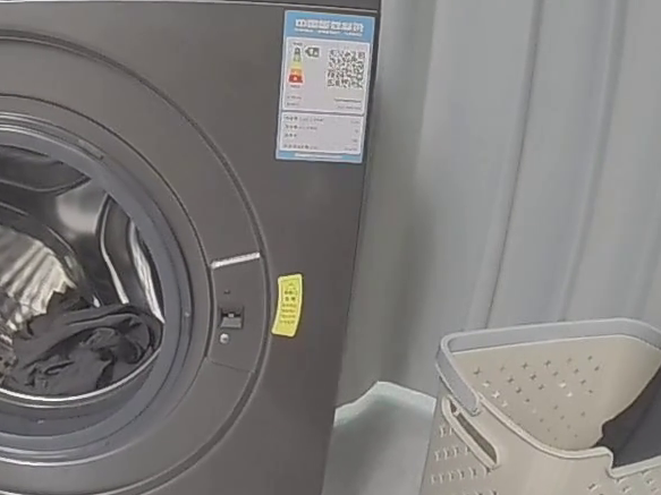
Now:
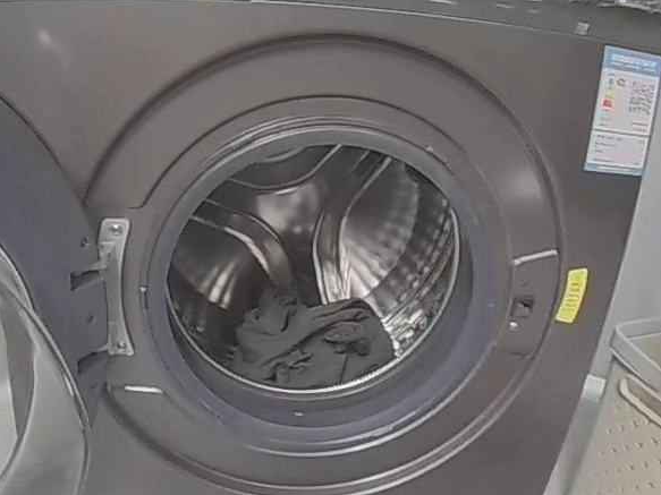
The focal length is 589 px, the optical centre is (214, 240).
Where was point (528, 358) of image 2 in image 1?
[251, 374]
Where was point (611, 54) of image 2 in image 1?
[295, 20]
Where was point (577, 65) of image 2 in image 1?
[254, 37]
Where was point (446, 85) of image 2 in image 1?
[93, 73]
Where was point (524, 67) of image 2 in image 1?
[179, 45]
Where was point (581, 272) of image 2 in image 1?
[293, 278]
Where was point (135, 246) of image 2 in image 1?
out of view
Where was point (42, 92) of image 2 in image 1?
out of view
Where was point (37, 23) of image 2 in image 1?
out of view
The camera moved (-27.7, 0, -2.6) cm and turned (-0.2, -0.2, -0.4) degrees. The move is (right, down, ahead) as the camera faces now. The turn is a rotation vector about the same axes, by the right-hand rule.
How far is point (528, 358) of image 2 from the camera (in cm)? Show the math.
Same point in image 1: (251, 374)
Lens distortion: too large to triangulate
Depth ≈ 53.7 cm
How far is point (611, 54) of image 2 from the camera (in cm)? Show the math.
Same point in image 1: (295, 20)
Lens distortion: too large to triangulate
Depth ≈ 43.3 cm
